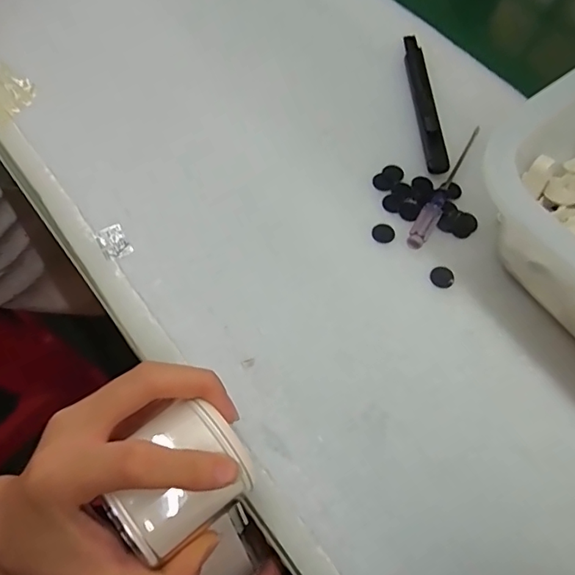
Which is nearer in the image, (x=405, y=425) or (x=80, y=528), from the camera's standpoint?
(x=80, y=528)

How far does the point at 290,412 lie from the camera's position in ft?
0.890

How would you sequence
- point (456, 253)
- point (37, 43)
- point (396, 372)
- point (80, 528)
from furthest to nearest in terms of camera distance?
point (37, 43) → point (456, 253) → point (396, 372) → point (80, 528)

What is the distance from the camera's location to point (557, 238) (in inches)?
10.34

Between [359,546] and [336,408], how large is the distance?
0.070 m

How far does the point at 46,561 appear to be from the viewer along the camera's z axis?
0.657 ft

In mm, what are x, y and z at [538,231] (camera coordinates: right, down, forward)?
(139, -31, 268)

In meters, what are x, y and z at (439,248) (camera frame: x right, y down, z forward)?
(0.100, -0.025, 0.318)

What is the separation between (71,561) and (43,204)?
0.724ft

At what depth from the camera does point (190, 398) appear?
0.219 m

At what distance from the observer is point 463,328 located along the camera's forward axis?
0.980ft

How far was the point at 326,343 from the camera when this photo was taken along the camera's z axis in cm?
28.9

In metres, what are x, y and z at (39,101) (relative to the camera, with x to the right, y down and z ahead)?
(-0.213, -0.160, 0.416)

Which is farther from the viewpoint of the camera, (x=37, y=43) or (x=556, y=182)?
(x=37, y=43)

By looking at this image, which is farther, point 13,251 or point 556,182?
point 13,251

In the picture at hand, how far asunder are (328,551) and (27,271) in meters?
0.593

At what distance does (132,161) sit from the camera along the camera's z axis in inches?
17.34

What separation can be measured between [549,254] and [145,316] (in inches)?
9.20

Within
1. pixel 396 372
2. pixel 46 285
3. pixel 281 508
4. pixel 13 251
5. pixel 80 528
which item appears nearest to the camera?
pixel 80 528

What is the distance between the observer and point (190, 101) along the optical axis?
1.504ft

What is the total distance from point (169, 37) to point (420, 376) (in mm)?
395

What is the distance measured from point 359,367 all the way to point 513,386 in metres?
0.090

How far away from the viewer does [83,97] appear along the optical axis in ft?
1.454
